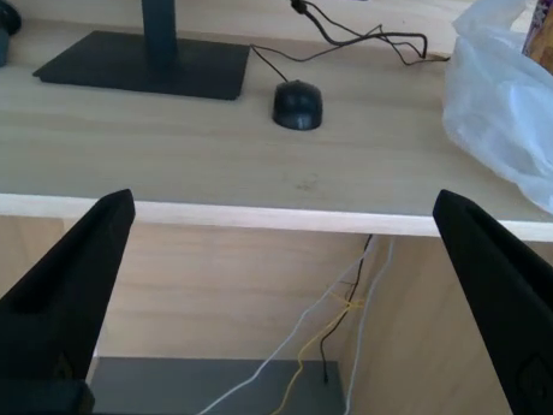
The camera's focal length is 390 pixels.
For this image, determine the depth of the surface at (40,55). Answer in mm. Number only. 443
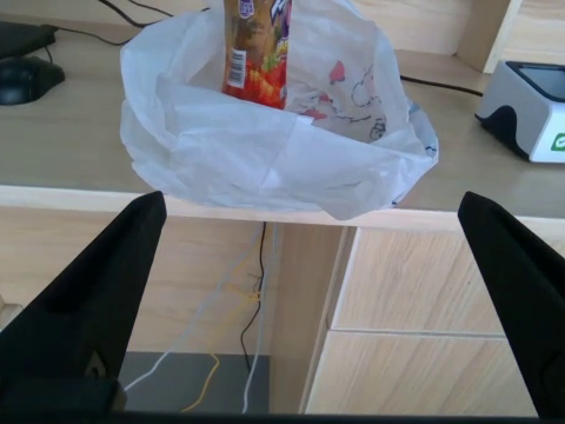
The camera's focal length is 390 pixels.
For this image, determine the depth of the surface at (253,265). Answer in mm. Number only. 882
